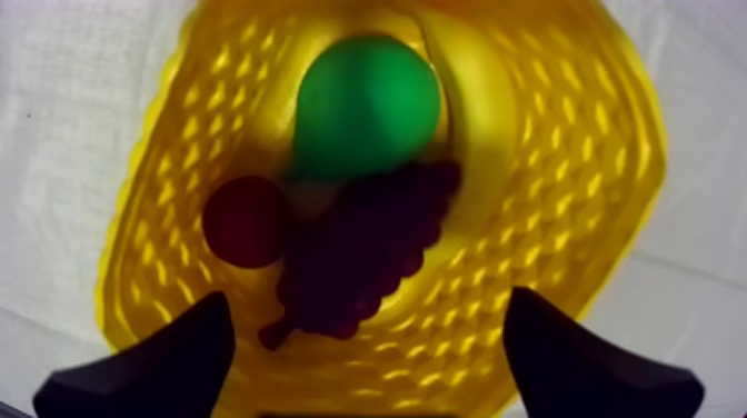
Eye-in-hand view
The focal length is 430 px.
A guess about which side of the small red fruit located at (245, 220) the green pear is on turned out incorrect. Which side was guessed, right or left?
=> Left.
If the photo were cut vertically halfway between the small red fruit located at (245, 220) and the green pear, would the small red fruit located at (245, 220) be on the left or right piece?
=> Left.
